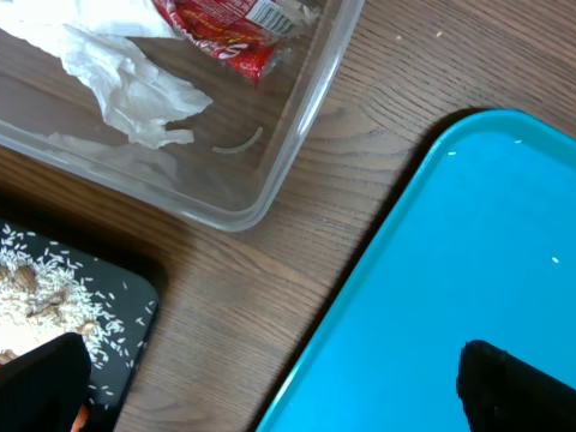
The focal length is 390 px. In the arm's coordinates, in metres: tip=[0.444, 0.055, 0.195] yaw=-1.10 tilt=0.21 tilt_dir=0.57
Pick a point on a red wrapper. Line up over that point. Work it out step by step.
Red wrapper: at (238, 29)
Spot straight below the gripper: (280, 195)
Offset right in the picture ≈ -0.025 m
Offset up in the picture ≈ 0.105 m
Picture right, in the arm's axes = (cos(yaw), sin(yaw)) = (cos(-1.10), sin(-1.10)) = (0.454, -0.891)
Picture up, in the arm's axes = (-sin(yaw), cos(yaw)) = (0.891, 0.454)
Move = offset right · picture right + offset up · picture up = -0.025 · (0.454, -0.891) + 0.105 · (0.891, 0.454) = (0.082, 0.070) m
Goal = tip + move = (0.444, 0.055) + (0.082, 0.070) = (0.526, 0.125) m
Length of the move = √(0.082² + 0.070²) = 0.108 m
Lined up to begin with (within 0.02 m)? 0.108 ≥ 0.02, so no
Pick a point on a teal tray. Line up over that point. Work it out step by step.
Teal tray: at (509, 259)
Spot straight below the gripper: (280, 195)
Offset right in the picture ≈ 0.172 m
Offset up in the picture ≈ -0.045 m
Picture right, in the arm's axes = (cos(yaw), sin(yaw)) = (cos(-1.10), sin(-1.10)) = (0.454, -0.891)
Picture up, in the arm's axes = (-sin(yaw), cos(yaw)) = (0.891, 0.454)
Move = offset right · picture right + offset up · picture up = 0.172 · (0.454, -0.891) + (-0.045) · (0.891, 0.454) = (0.038, -0.174) m
Goal = tip + move = (0.444, 0.055) + (0.038, -0.174) = (0.482, -0.119) m
Length of the move = √(0.038² + (-0.174)²) = 0.178 m
Lined up to begin with (within 0.02 m)? 0.178 ≥ 0.02, so no
